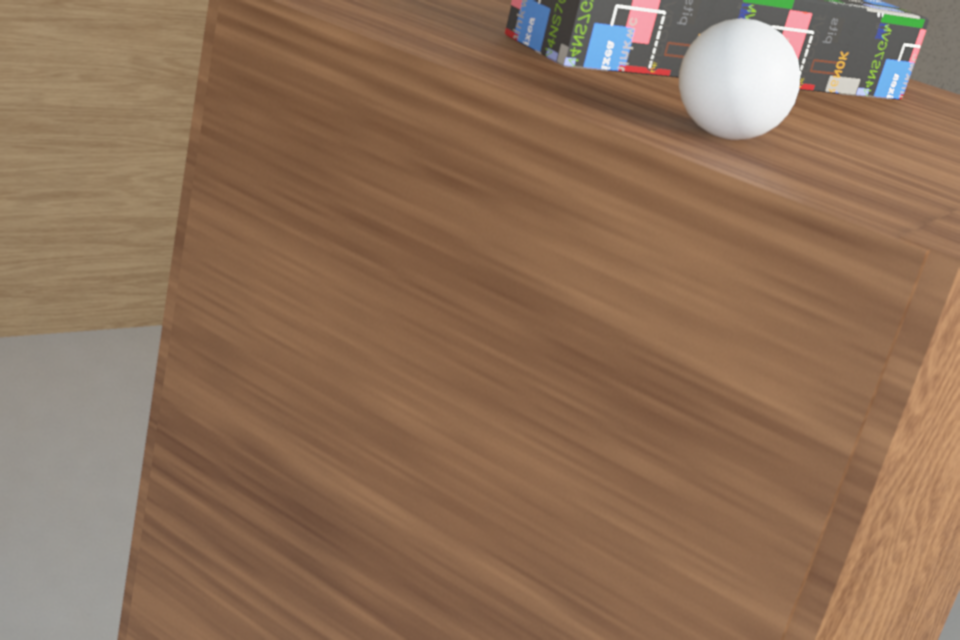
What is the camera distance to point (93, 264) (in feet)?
10.770

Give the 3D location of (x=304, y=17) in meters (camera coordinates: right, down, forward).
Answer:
(-0.062, -0.108, 0.473)

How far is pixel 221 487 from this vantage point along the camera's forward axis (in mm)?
547

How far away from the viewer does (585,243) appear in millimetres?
425

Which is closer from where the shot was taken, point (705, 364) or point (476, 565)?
point (705, 364)

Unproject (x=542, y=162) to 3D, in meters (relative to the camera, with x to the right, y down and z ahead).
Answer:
(0.020, -0.051, 0.428)

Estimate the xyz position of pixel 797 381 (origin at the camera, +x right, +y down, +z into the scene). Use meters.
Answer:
(0.094, 0.018, 0.392)

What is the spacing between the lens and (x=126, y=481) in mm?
2765

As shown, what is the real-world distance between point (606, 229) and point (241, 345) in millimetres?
174

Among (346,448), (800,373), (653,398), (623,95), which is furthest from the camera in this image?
(346,448)

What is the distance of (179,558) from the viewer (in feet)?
1.876

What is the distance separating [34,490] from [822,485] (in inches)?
98.13

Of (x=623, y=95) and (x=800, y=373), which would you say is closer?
(x=800, y=373)

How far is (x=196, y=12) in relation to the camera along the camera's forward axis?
124.08 inches

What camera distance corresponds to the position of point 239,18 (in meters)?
0.491

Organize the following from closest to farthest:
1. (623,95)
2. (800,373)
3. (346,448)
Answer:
(800,373), (623,95), (346,448)

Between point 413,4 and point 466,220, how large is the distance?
0.427 feet

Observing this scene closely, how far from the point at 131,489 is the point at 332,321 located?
7.776 feet

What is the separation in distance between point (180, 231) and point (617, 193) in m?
0.204

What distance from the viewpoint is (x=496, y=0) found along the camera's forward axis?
23.36 inches

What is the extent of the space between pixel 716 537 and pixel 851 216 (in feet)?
0.361

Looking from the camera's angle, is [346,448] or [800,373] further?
[346,448]

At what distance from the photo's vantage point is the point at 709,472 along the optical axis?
41.5cm
